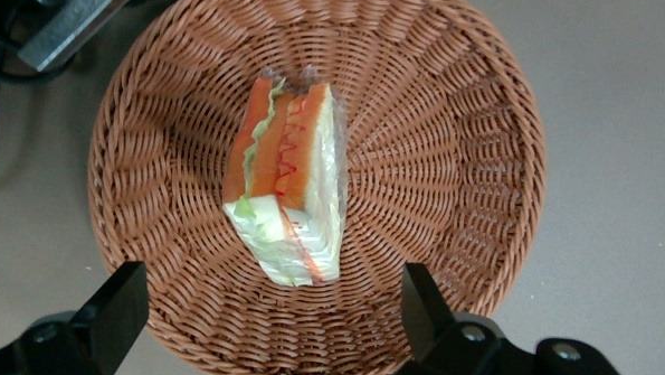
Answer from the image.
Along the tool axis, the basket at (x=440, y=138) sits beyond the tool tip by 159mm.
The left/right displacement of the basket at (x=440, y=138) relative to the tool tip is 109mm right.
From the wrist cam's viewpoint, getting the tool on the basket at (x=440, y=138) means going up.
